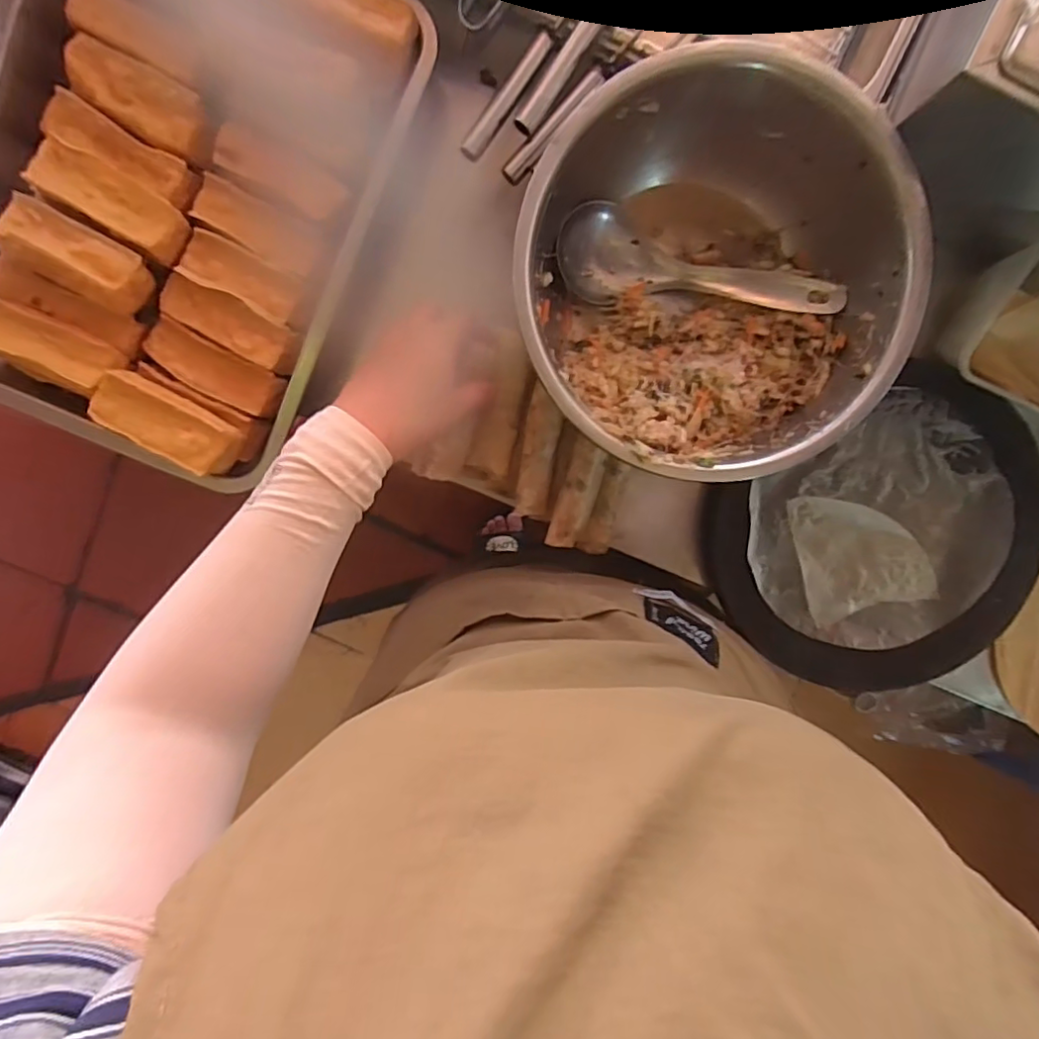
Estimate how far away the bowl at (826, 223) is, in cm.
45.0
